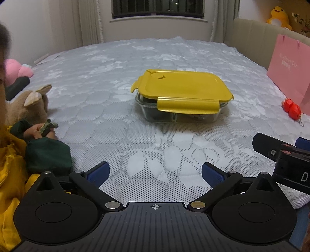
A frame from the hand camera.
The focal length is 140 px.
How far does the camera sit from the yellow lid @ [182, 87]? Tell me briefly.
298 mm from the camera.
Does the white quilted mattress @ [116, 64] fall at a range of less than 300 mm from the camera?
no
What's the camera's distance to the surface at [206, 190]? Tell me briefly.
Approximately 193 mm.
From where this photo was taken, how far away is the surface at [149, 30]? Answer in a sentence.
It's about 1768 mm away.
